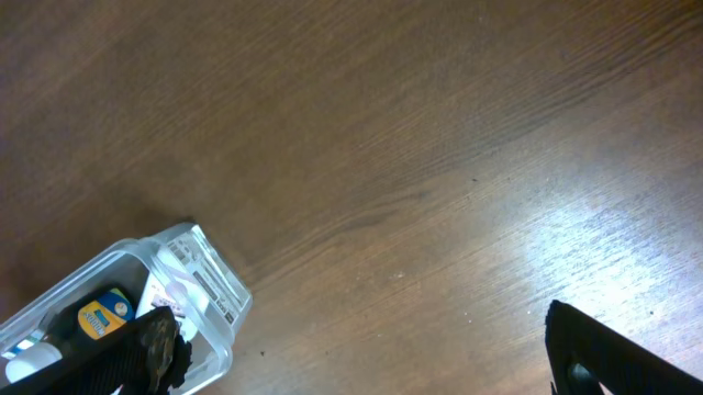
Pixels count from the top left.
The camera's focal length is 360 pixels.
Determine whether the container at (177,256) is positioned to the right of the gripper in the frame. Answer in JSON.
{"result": false}
